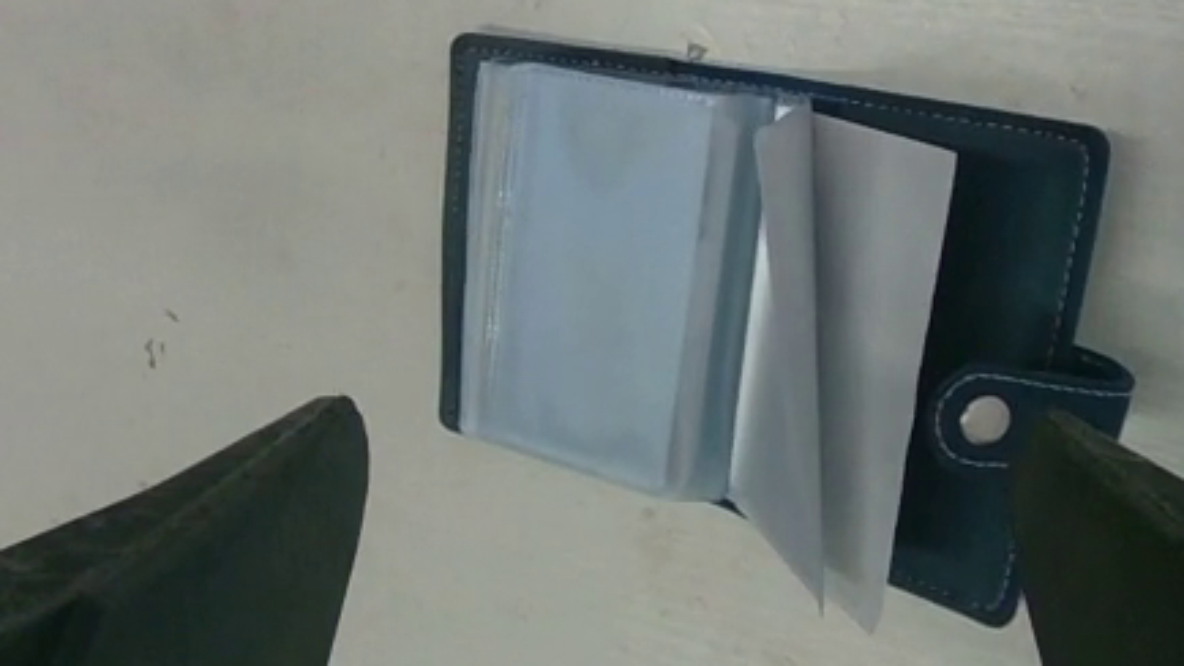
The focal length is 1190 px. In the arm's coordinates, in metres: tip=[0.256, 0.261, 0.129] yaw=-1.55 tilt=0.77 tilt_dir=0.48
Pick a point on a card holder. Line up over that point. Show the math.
Card holder: at (1008, 367)
Spot straight below the gripper: (886, 281)
Offset right in the picture ≈ 0.028 m
Offset up in the picture ≈ -0.011 m
Picture right, in the arm's axes = (cos(yaw), sin(yaw)) = (cos(-1.55), sin(-1.55)) = (0.021, -1.000)
Picture up, in the arm's axes = (-sin(yaw), cos(yaw)) = (1.000, 0.021)
Move = offset right × picture right + offset up × picture up = 0.028 × (0.021, -1.000) + (-0.011) × (1.000, 0.021) = (-0.010, -0.028) m
New position = tip + move = (0.256, 0.261) + (-0.010, -0.028) = (0.246, 0.233) m
Length of the move = √((-0.010)² + (-0.028)²) = 0.030 m
Lined up before moving (within 0.02 m)? 0.030 ≥ 0.02, so no
